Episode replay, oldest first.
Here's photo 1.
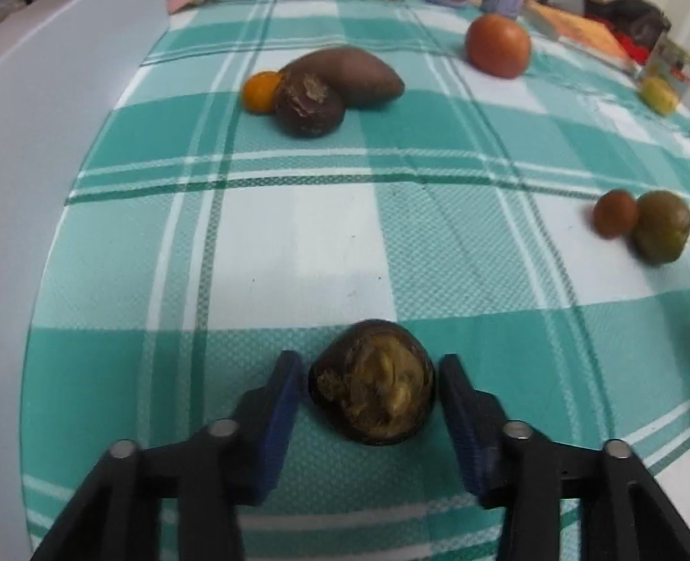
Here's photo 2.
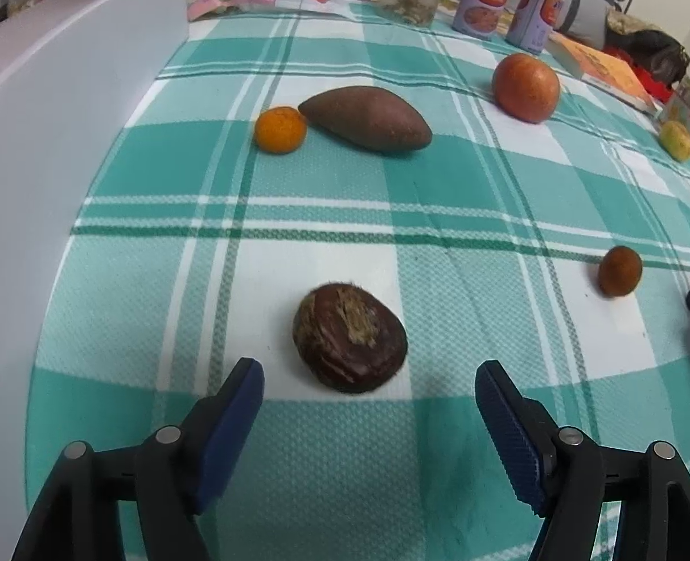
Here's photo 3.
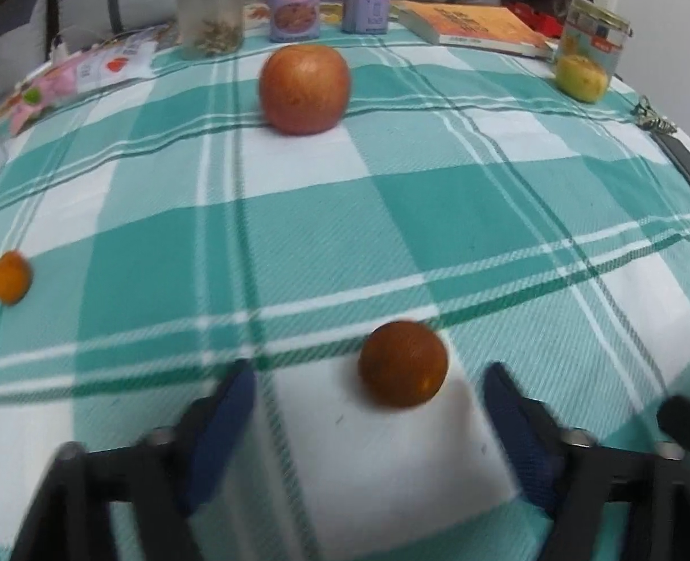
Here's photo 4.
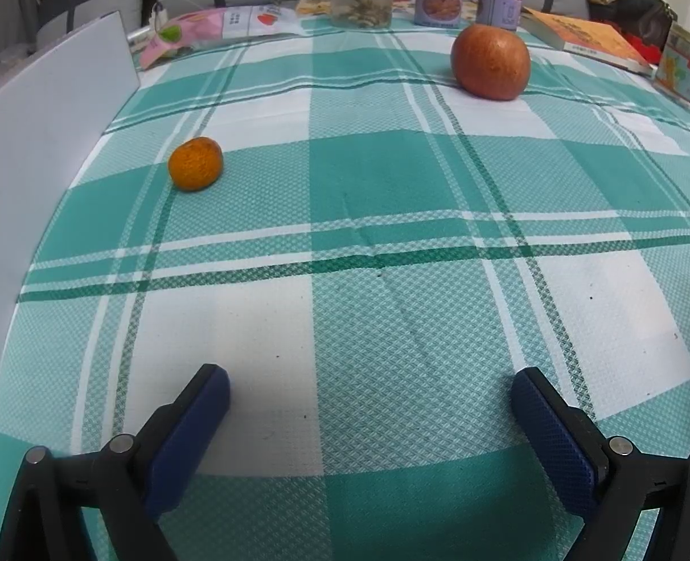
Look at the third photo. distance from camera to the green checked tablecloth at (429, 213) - 0.18m
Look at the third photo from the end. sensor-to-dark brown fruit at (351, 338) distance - 0.12m
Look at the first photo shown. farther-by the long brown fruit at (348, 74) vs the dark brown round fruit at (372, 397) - 0.09m
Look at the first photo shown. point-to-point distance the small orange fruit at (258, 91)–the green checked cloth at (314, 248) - 0.11m
